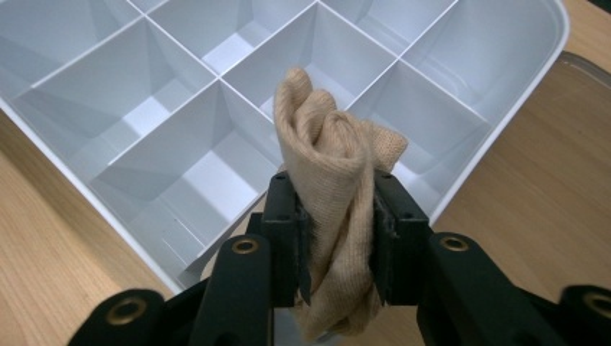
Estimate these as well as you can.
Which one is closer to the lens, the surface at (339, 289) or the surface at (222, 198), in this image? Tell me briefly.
the surface at (339, 289)
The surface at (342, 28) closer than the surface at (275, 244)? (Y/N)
N
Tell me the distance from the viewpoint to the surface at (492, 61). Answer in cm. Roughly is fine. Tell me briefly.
21 cm or so.
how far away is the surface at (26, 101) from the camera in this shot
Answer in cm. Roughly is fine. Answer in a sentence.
I'd estimate 15 cm.
